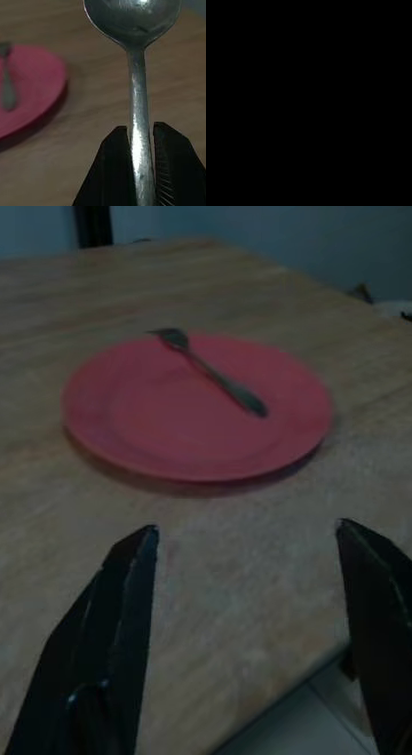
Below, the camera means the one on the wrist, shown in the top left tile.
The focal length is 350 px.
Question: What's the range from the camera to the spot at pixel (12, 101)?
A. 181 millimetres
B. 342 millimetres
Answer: B

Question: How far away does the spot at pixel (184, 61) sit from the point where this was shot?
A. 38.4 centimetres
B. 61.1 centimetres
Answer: A

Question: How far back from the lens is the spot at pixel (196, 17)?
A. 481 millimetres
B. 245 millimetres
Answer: A

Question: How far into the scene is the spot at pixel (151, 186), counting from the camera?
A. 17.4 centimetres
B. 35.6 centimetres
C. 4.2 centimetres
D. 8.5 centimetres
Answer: D

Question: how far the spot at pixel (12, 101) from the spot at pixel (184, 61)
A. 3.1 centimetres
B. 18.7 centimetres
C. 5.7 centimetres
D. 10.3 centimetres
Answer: B

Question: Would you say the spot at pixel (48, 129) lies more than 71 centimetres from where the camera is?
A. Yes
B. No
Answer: B

